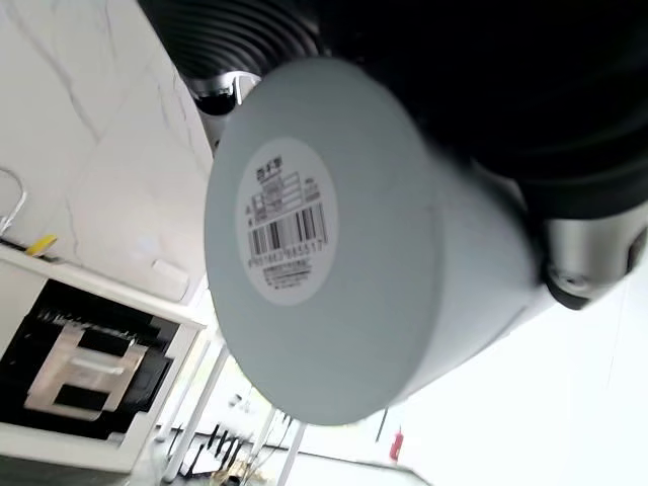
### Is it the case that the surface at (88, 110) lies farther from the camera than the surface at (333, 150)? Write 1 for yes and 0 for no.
1

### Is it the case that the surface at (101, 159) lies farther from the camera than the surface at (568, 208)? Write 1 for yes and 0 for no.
1

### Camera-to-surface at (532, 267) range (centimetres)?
8 cm.

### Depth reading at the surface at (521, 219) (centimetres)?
7 cm.

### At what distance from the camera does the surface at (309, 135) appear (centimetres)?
6 cm.

